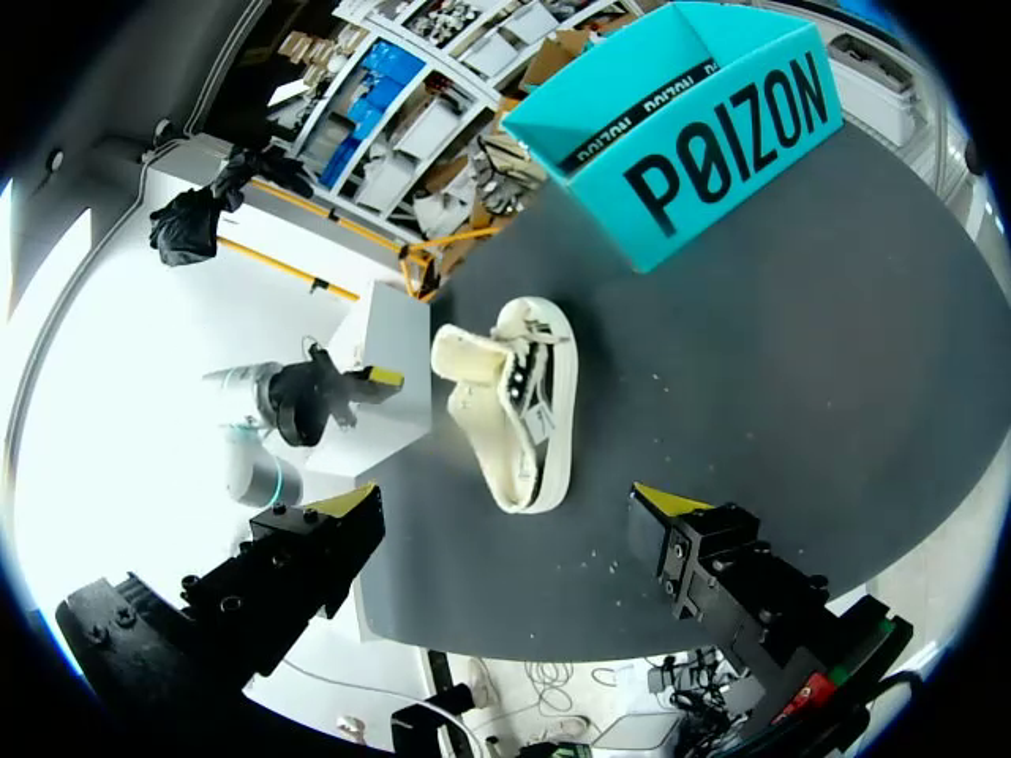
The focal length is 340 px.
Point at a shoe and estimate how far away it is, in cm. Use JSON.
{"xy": [511, 403], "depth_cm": 32.1}
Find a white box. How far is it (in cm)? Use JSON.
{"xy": [436, 122], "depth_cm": 157.7}
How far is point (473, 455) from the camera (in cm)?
46.6
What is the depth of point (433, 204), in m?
2.30
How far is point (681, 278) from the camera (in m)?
0.31
